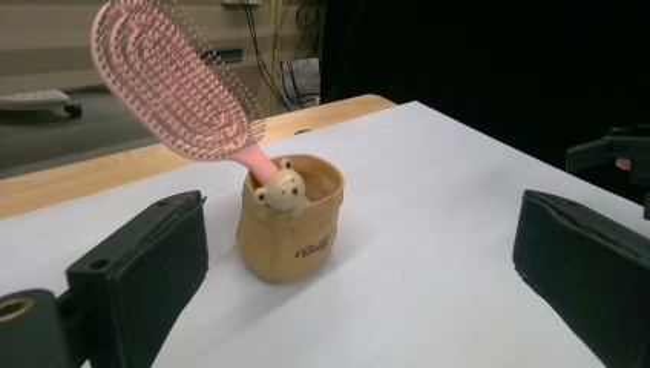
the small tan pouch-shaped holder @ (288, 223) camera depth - 233 millimeters
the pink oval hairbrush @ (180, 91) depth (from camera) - 225 millimeters
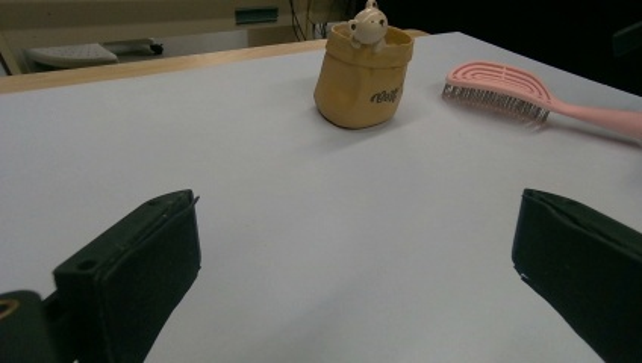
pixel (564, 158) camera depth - 315 millimeters
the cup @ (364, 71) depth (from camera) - 273 millimeters
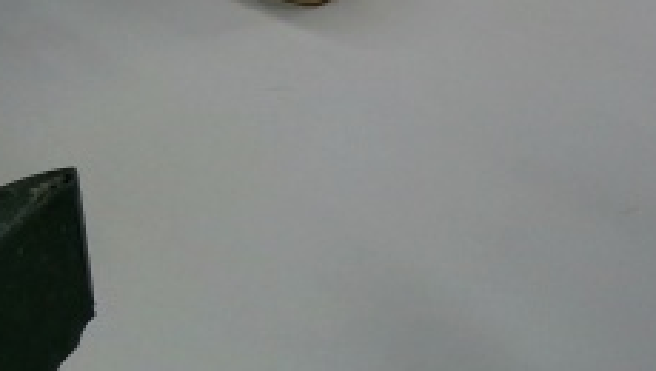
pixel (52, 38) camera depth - 351 millimeters
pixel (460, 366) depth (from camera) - 171 millimeters
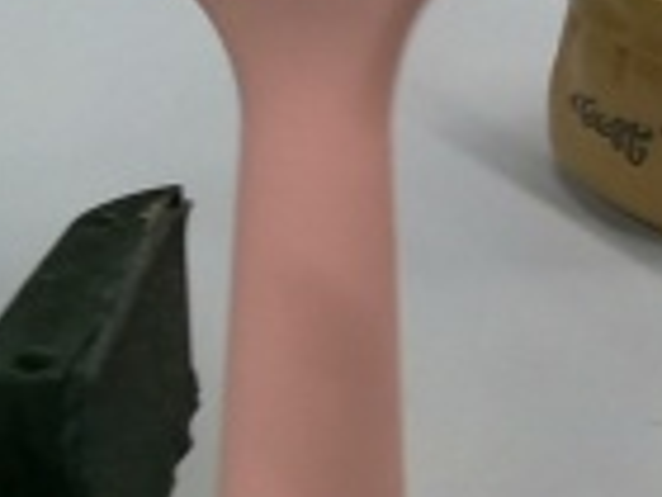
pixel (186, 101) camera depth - 398 millimeters
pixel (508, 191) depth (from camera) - 329 millimeters
